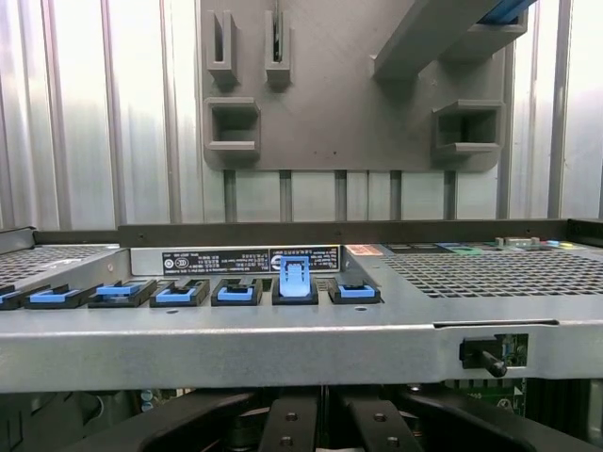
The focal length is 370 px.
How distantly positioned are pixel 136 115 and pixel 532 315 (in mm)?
259

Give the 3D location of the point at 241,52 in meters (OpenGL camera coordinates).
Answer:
(-0.040, 0.121, -0.250)

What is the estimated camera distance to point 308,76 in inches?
10.01

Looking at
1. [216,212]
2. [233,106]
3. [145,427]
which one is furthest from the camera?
[216,212]

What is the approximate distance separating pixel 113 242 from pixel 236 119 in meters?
0.12

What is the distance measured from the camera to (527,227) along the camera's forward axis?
10.03 inches

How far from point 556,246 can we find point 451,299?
0.519 ft

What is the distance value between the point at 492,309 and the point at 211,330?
0.09 metres

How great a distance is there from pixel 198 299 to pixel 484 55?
24.7cm

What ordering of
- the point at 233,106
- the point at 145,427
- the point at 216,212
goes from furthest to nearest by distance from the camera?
the point at 216,212 → the point at 233,106 → the point at 145,427

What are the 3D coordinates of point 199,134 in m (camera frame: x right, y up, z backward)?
(-0.071, 0.068, -0.261)

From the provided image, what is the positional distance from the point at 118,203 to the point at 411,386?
0.23 metres

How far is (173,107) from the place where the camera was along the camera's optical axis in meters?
0.26

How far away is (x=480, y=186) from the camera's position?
0.27 meters

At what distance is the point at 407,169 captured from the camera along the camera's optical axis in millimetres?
266

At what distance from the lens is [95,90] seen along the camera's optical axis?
255 mm

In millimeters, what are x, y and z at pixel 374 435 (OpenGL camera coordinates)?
(16, -45, -81)

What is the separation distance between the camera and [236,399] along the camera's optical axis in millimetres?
99

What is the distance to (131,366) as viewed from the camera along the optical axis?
0.328 ft

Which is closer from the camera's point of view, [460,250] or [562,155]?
[460,250]

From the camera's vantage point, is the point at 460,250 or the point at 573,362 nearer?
the point at 573,362

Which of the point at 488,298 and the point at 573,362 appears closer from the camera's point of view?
the point at 573,362

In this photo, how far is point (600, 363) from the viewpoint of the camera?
0.10 meters
